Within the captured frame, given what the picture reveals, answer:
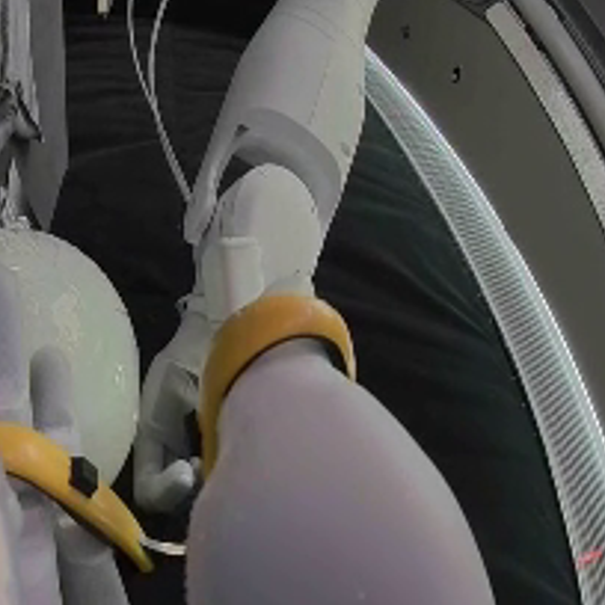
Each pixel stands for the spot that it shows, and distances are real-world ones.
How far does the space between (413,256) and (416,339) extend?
15.88 inches

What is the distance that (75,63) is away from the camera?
163.8 centimetres

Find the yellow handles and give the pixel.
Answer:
(247, 348)

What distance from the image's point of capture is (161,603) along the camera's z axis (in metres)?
0.579

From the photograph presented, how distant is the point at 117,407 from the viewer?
203 millimetres

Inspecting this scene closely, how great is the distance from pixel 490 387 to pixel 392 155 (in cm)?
119.2

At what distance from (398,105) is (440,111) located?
341 millimetres

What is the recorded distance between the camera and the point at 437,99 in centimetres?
220.9

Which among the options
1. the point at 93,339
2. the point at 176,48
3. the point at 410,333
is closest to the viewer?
the point at 93,339

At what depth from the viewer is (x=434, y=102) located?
223.1cm

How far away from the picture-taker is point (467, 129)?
2034 millimetres

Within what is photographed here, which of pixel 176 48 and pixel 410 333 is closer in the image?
pixel 410 333

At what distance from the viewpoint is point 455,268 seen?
1.868 m

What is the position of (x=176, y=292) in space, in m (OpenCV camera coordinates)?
(-0.328, -0.027, 1.038)

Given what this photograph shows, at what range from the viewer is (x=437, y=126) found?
2.211 meters

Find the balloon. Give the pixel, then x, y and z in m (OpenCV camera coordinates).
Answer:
(81, 303), at (-0.115, -0.003, 0.192)

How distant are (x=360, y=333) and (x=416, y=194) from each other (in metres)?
1.074

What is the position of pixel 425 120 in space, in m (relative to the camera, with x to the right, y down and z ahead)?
(0.720, -0.815, 2.272)
